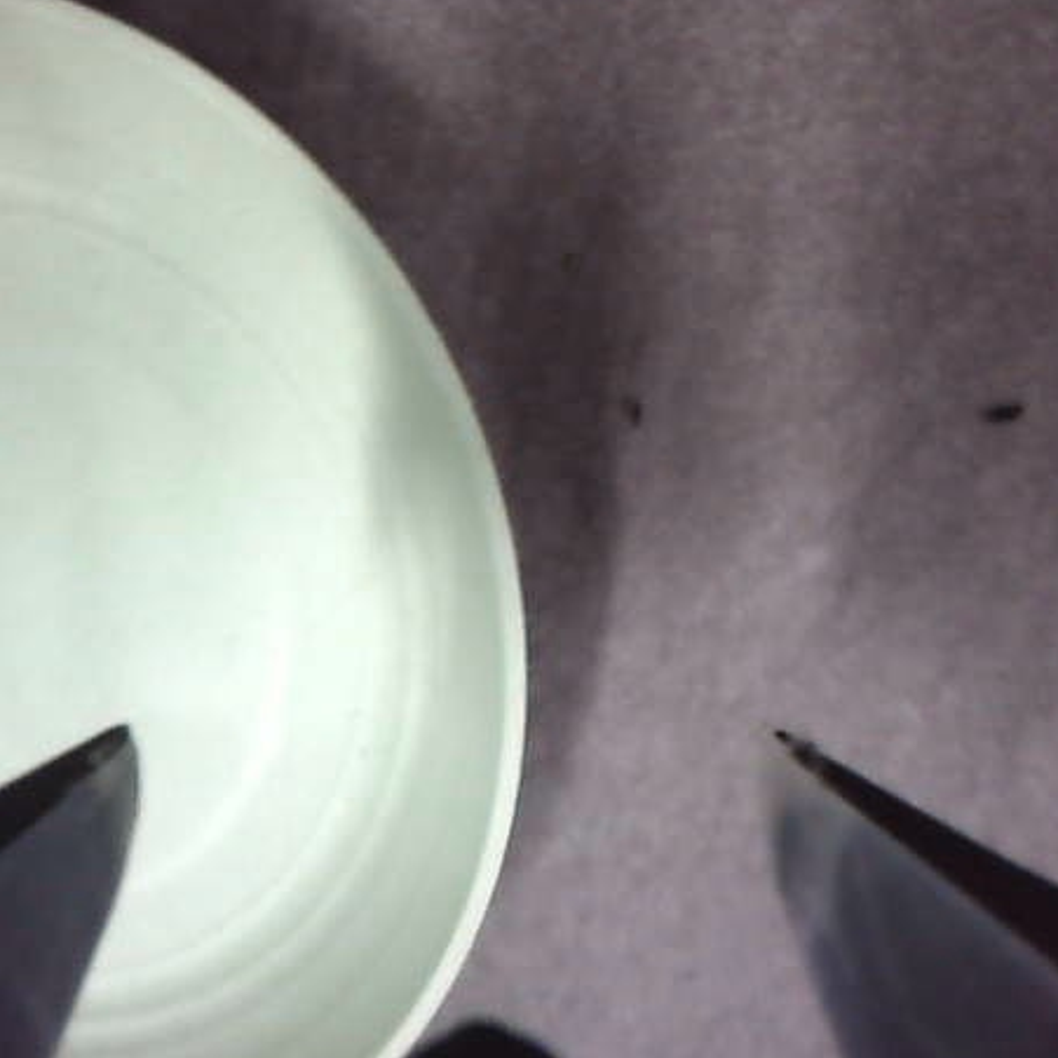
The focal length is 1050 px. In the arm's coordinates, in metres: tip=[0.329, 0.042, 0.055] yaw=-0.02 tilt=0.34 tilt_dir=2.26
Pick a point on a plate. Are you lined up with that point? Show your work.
Plate: pixel (90, 435)
Going straight down, the gripper lands at: (512, 689)
Offset right in the image: about -0.077 m
Offset up in the image: about 0.038 m
Image right, in the arm's axes = (cos(yaw), sin(yaw)) = (cos(-0.02), sin(-0.02)) = (1.000, -0.020)
Image up, in the arm's axes = (-sin(yaw), cos(yaw)) = (0.020, 1.000)
Move = offset right * image right + offset up * image up = -0.077 * (1.000, -0.020) + 0.038 * (0.020, 1.000) = (-0.076, 0.040) m
Target = tip + move = (0.329, 0.042) + (-0.076, 0.040) = (0.253, 0.082) m
Distance to move = sqrt((-0.076)^2 + 0.040^2) = 0.086 m
Lined up (within 0.02 m)? 0.086 >= 0.02, so no
